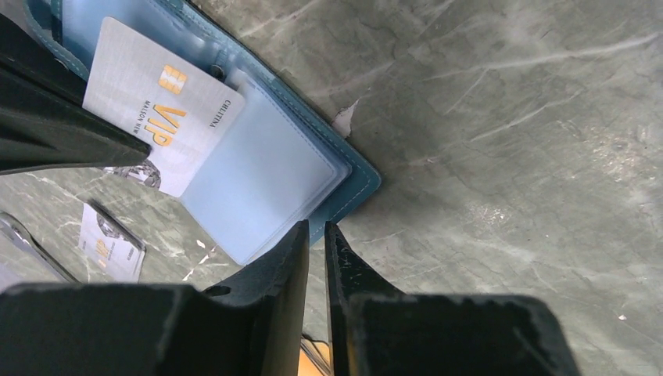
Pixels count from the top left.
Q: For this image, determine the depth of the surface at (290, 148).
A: Somewhere near 0.139 meters.
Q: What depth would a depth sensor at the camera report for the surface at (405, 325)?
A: It's about 0.031 meters away.
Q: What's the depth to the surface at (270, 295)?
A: Somewhere near 0.070 meters.
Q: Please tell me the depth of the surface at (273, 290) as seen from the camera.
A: Somewhere near 0.075 meters.
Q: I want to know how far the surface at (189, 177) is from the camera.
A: 0.175 meters or so.
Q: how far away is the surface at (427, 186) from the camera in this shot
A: Roughly 0.130 meters from the viewpoint.
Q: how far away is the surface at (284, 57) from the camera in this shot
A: 0.127 meters.
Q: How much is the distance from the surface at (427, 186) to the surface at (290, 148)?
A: 0.056 meters or so.
